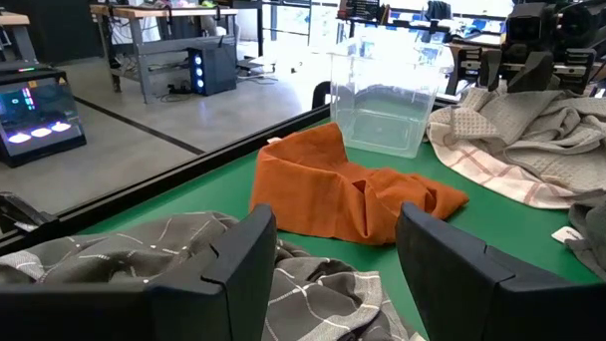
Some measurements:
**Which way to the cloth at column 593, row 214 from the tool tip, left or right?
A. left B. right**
B

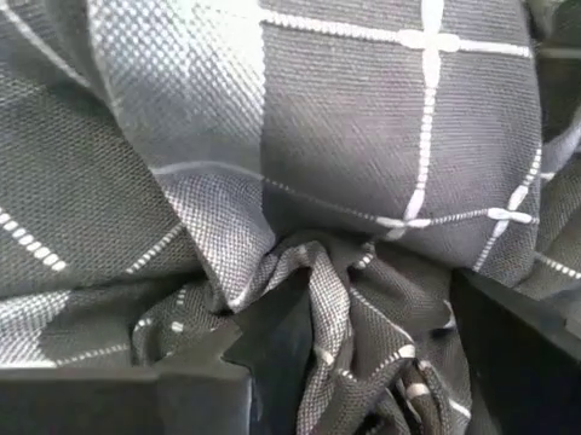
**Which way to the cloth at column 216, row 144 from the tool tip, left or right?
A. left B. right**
A

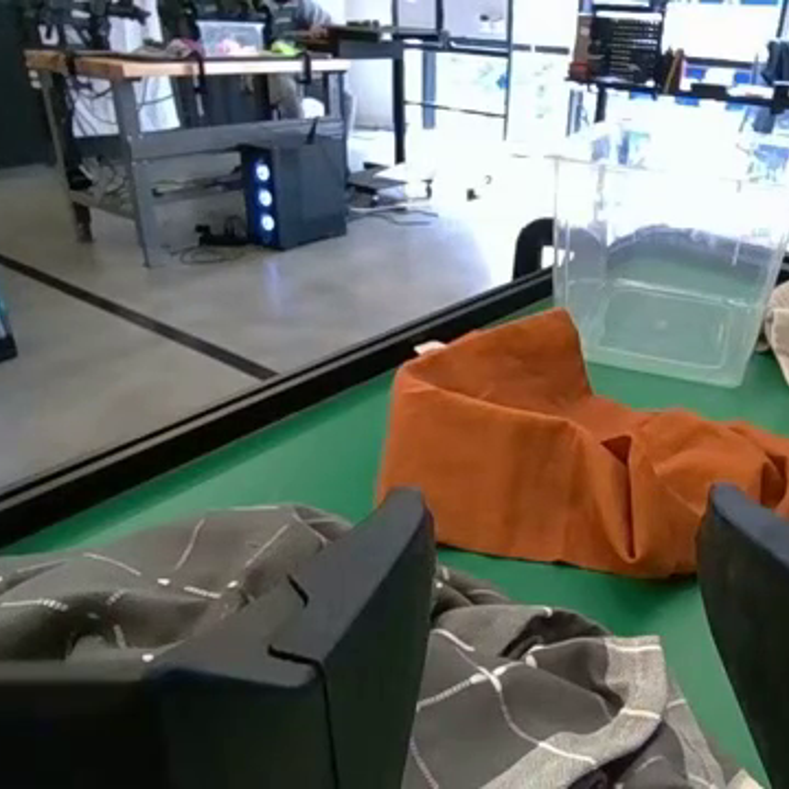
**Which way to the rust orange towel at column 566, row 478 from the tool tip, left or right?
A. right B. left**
A

